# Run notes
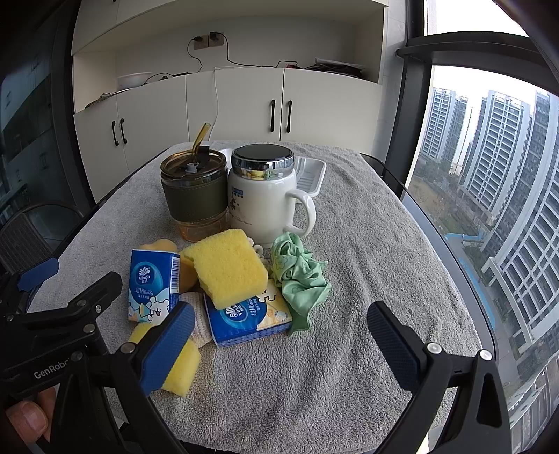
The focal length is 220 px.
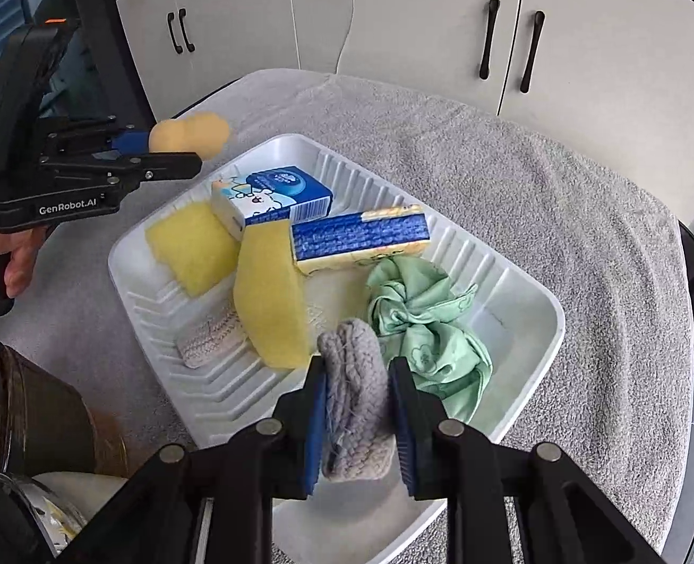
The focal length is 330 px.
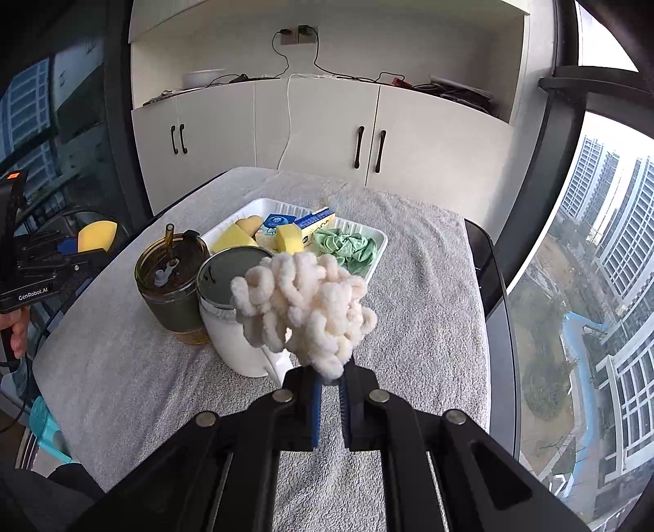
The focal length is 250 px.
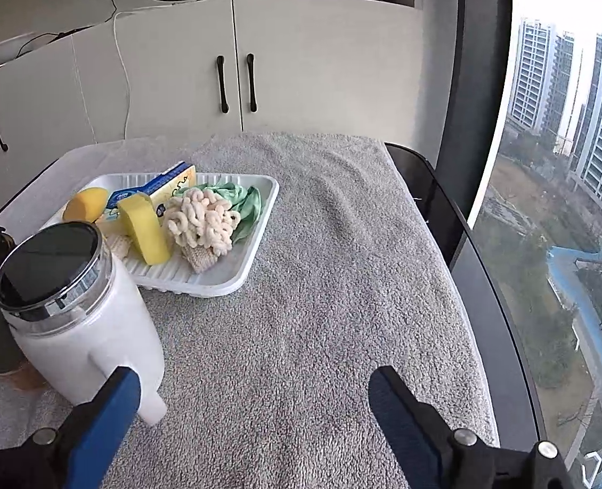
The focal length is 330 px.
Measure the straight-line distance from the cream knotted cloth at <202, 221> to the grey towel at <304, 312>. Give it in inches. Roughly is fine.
Roughly 5in
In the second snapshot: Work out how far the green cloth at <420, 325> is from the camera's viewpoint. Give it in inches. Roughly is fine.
Roughly 6in
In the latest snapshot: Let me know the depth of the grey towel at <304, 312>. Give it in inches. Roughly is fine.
Roughly 11in
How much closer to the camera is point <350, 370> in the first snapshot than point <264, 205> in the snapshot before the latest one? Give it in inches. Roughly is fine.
12in
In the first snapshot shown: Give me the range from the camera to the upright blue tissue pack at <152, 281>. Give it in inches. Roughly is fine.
Roughly 7in
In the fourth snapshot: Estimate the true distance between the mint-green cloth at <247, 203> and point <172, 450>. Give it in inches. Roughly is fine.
Roughly 9in
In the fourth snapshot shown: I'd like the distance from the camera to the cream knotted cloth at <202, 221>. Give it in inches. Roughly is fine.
Roughly 11in
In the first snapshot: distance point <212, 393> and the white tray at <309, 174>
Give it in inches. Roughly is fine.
Roughly 18in
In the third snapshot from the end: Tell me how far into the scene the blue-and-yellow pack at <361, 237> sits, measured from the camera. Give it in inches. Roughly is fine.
Roughly 7in
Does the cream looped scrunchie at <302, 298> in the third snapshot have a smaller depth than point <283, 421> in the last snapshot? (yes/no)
Yes
